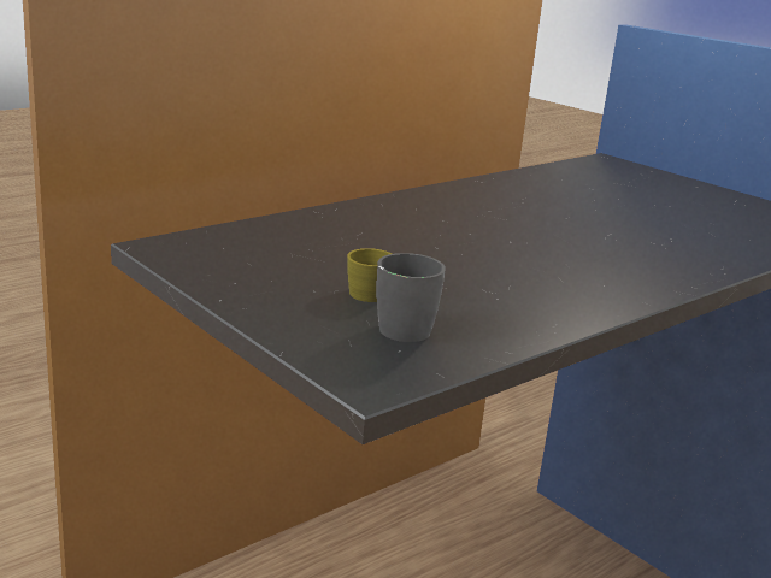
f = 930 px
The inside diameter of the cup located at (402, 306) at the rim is 6 cm.
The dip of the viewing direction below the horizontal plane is 23 degrees.
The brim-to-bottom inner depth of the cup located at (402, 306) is 7 cm.
